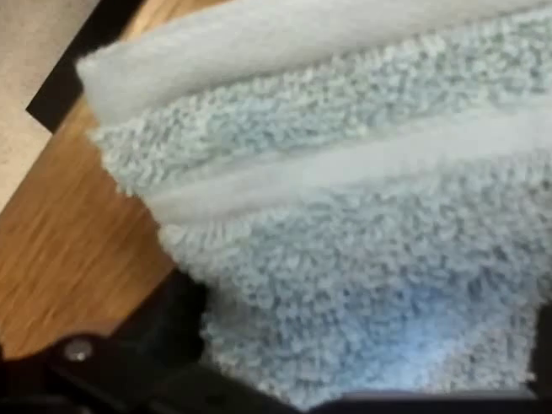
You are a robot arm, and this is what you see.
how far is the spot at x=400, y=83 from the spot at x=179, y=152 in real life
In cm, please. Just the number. 4.5
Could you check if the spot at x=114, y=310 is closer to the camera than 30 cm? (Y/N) Y
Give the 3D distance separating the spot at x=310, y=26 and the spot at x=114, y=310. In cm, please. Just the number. 8.6
